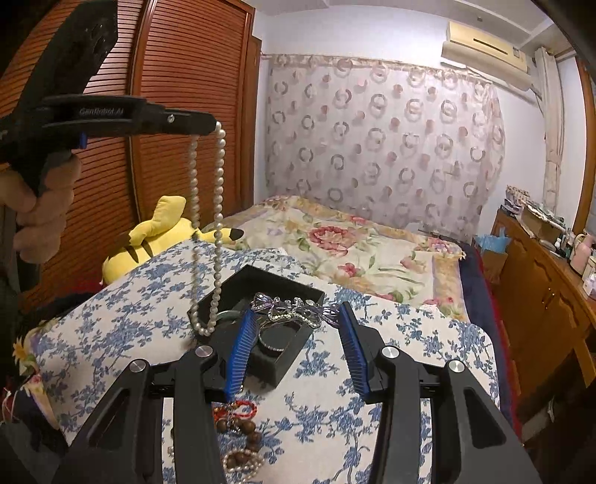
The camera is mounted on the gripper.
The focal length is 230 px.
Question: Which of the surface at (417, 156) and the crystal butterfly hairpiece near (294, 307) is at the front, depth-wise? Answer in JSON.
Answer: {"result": "crystal butterfly hairpiece near (294, 307)"}

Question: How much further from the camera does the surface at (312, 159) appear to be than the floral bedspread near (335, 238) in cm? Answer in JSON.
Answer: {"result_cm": 88.3}

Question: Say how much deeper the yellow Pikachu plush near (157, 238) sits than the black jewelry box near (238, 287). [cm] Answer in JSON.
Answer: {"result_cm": 33.2}

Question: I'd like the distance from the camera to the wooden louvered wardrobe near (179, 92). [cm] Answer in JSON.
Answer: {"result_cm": 75.8}

